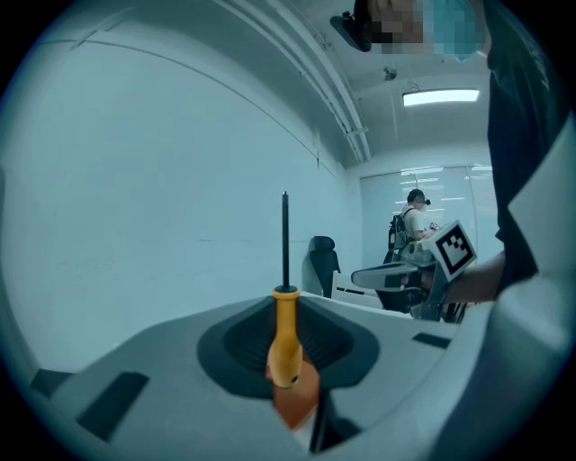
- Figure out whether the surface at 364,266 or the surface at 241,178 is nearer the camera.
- the surface at 241,178
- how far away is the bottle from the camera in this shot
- I can't answer that: there isn't a bottle in the photo.
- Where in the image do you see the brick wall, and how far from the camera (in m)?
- I can't answer that: there isn't a brick wall in the photo.
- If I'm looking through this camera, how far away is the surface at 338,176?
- 2.27 m
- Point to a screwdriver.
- 285,338
